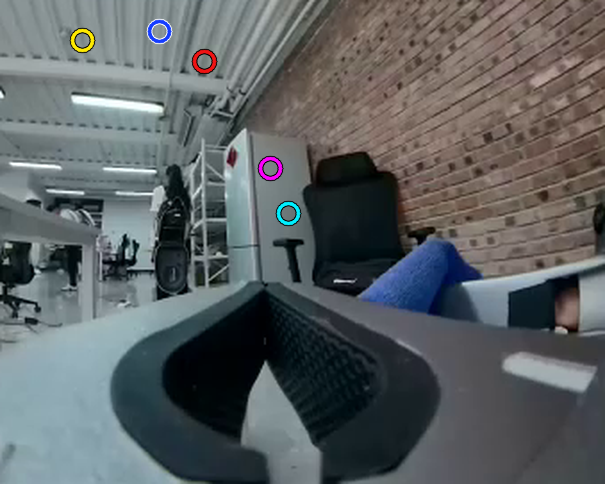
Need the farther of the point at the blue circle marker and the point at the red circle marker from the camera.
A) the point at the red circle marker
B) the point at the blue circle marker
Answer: A)
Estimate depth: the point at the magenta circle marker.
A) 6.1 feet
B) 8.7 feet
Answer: A)
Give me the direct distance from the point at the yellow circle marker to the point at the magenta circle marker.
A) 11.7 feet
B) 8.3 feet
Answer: B)
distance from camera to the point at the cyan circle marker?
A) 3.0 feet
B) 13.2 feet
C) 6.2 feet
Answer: C)
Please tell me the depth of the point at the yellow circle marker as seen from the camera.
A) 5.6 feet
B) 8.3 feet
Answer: A)
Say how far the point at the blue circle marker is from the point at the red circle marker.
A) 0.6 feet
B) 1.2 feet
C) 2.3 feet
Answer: C)
